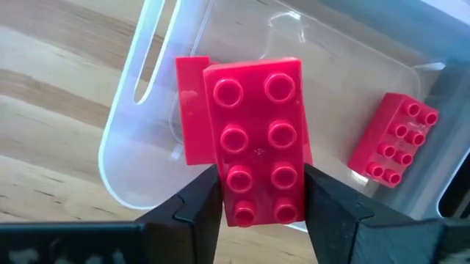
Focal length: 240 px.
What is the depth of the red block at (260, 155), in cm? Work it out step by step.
Actual size ≈ 6.0 cm
Edge pixels: (251, 62), (268, 223)
Size in pixels = √((268 − 251)² + (223 − 62)²) = 162 px
Distance from the camera = focal length × actual size / size in pixels = 240 × 6.0 / 162 = 8.9 cm
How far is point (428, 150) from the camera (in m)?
0.188
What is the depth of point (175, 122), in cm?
17.8
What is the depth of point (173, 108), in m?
0.176
